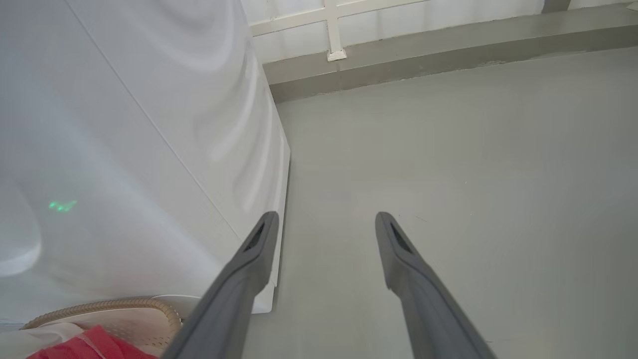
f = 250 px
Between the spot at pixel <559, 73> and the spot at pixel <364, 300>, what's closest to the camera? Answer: the spot at pixel <364, 300>
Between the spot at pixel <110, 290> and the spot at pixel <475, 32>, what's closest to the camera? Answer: the spot at pixel <110, 290>
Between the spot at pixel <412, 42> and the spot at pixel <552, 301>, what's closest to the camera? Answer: the spot at pixel <552, 301>
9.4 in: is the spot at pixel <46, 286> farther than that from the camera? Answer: yes
